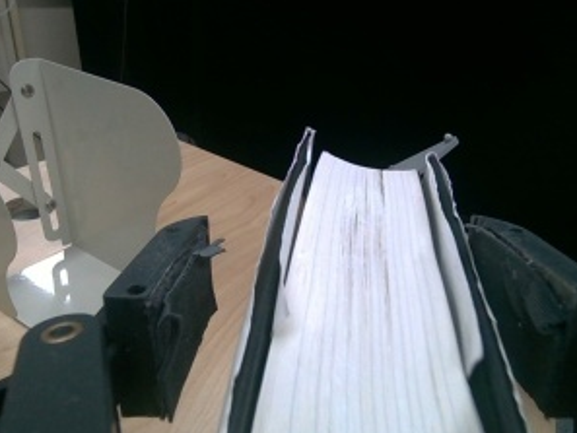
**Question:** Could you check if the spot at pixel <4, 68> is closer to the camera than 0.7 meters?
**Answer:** No.

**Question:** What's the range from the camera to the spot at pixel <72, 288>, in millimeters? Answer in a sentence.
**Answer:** The z-distance from the camera to the spot at pixel <72, 288> is 350 millimeters.

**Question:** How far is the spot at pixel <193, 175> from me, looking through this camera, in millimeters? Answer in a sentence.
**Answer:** The z-distance from the camera to the spot at pixel <193, 175> is 549 millimeters.

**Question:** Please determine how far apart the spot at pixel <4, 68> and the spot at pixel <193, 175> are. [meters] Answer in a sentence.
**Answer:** As the crow flies, the spot at pixel <4, 68> to the spot at pixel <193, 175> is 1.274 meters.

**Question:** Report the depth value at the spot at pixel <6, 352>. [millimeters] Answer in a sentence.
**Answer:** The depth of the spot at pixel <6, 352> is 293 millimeters.

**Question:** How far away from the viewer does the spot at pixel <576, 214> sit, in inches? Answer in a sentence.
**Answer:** In this image, the depth of the spot at pixel <576, 214> is roughly 29.4 inches.

